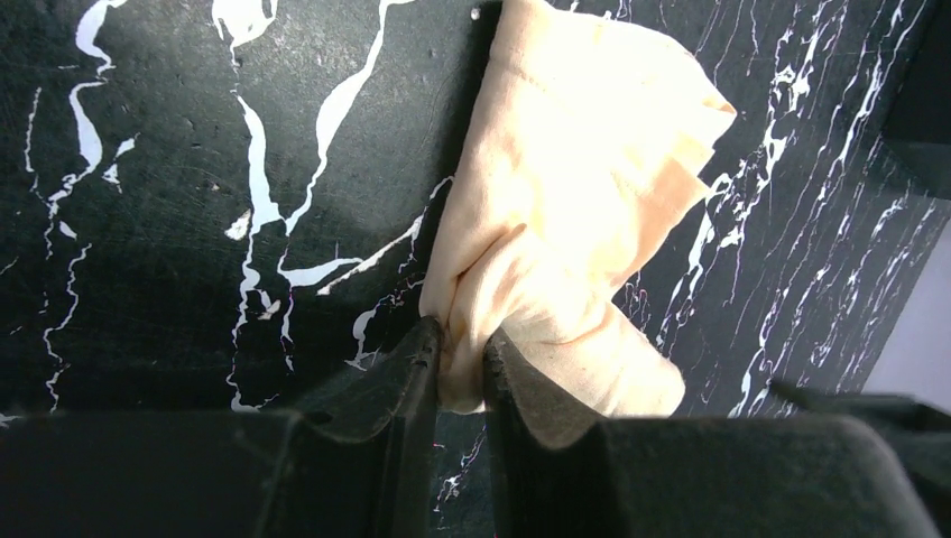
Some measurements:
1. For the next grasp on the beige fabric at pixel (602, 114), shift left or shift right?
Right
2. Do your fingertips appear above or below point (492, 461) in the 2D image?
Above
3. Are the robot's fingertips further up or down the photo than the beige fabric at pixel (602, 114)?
Down
